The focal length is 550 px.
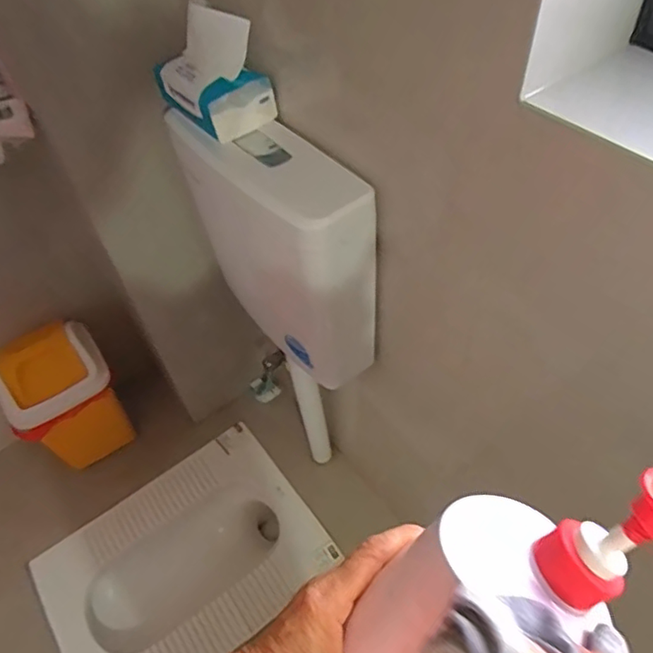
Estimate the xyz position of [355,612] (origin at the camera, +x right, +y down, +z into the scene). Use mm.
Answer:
(16, 160, 306)

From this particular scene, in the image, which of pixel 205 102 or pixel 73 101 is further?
pixel 73 101

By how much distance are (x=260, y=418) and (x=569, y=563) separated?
47.80 inches

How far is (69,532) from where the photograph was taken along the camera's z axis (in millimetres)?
1278

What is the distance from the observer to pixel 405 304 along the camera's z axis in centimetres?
125.4

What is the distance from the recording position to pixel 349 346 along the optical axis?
812 mm

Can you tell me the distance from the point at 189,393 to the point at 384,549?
105.0 centimetres

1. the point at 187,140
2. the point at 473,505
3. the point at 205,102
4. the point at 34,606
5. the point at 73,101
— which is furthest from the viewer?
the point at 34,606

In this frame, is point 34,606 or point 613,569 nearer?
point 613,569

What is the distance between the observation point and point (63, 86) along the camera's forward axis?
1056 millimetres

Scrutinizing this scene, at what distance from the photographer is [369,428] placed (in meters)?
1.316

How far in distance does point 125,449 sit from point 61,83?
83.7cm

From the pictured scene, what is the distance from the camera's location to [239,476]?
4.464 feet

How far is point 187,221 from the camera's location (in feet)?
3.528

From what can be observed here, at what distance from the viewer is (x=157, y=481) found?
52.91 inches

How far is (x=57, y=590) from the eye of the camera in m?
1.245

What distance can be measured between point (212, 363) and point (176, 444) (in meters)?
0.246

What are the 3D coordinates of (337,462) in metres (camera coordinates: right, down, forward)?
(0.027, 0.331, 1.336)

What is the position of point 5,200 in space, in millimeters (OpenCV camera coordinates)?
(-802, -315, 1359)

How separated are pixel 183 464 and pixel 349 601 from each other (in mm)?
1133

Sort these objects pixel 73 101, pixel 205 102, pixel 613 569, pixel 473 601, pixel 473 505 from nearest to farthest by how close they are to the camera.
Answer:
pixel 473 601
pixel 613 569
pixel 473 505
pixel 205 102
pixel 73 101

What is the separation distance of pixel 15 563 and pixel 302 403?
76.3 centimetres

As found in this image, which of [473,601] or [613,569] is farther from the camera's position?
[613,569]
